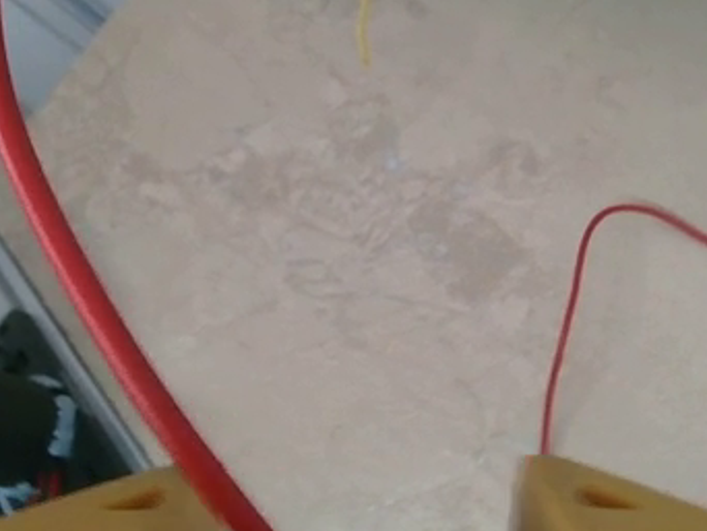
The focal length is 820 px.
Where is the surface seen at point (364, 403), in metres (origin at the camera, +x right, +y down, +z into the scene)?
(0.006, 0.067, 0.404)

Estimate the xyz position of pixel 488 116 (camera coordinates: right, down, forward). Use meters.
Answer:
(0.072, -0.079, 0.427)

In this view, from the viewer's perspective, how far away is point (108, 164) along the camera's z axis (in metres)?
0.581

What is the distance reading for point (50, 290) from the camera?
56.3 cm

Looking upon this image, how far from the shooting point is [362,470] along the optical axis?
392mm

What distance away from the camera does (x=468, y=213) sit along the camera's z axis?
0.412m

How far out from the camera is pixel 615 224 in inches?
14.56

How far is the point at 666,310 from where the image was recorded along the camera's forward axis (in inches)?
13.57

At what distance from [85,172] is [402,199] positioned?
27.3 cm

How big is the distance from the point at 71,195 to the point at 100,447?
0.200m

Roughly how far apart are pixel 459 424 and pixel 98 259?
29.0cm

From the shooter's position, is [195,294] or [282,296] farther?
[195,294]

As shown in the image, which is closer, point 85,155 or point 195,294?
point 195,294

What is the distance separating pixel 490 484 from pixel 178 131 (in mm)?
325

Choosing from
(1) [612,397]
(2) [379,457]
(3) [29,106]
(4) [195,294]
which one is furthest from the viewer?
(3) [29,106]

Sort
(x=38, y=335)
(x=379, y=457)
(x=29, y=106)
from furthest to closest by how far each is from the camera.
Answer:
(x=29, y=106), (x=38, y=335), (x=379, y=457)

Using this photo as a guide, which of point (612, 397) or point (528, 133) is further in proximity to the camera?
point (528, 133)

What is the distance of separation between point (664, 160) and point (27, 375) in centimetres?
40.3

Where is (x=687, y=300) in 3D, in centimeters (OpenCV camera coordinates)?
(14.1, 1.5, 34.2)

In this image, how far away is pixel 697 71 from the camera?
0.374 m

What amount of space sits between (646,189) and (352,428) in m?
0.180

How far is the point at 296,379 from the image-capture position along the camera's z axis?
0.431 meters

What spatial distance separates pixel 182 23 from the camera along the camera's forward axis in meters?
0.599
